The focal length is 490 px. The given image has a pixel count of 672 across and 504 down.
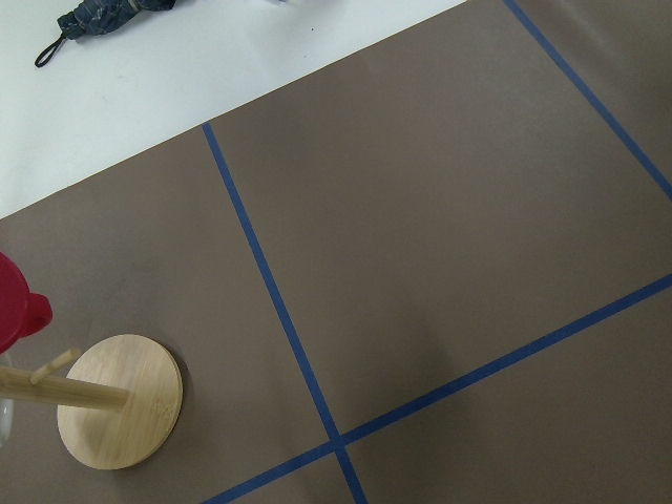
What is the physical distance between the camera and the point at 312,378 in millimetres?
471

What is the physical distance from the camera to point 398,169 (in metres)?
0.537

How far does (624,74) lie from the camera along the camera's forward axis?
1.761ft

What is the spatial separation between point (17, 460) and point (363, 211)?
432 mm

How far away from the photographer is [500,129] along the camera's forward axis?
535mm

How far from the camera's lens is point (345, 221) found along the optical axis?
52.5 cm

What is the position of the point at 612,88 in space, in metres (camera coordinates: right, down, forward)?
(0.302, -0.182, 0.533)

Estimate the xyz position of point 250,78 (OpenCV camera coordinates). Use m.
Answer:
(-0.132, -0.271, 0.750)

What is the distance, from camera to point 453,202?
513 millimetres

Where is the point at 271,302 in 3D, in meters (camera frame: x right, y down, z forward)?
(-0.067, 0.050, 0.504)

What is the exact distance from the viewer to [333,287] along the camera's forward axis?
500mm

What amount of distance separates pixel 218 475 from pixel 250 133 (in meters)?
0.373

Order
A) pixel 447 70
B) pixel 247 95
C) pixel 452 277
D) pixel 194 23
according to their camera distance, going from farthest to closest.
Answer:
pixel 194 23 → pixel 247 95 → pixel 447 70 → pixel 452 277

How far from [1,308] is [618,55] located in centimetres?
62.5

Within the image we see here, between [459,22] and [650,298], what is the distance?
0.382 meters

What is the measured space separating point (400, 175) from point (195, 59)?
0.448 m

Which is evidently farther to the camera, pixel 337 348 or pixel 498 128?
pixel 498 128

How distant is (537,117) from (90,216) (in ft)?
1.711

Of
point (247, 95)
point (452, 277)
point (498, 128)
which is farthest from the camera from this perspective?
point (247, 95)

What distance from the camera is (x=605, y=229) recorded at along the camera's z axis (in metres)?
0.479

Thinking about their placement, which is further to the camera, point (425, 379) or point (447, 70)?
point (447, 70)

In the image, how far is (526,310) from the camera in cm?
46.3

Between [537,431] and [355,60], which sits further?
[355,60]
